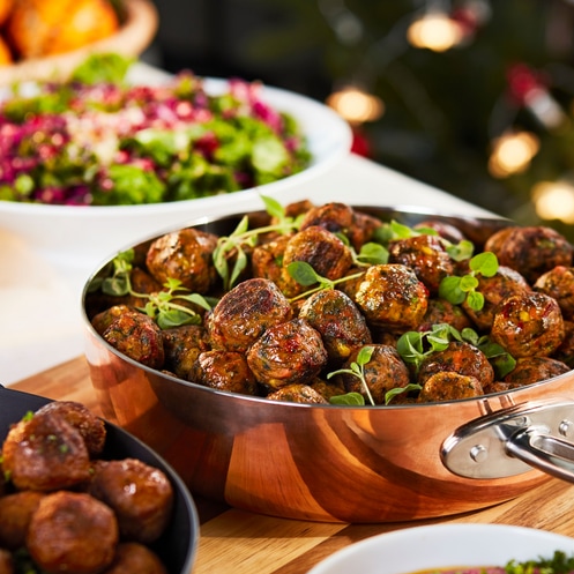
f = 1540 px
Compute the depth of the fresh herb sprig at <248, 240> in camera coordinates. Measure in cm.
~70.3 centimetres.
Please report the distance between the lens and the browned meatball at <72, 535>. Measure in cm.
~52.3 centimetres.
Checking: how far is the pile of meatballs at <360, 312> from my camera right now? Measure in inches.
~25.5 inches.
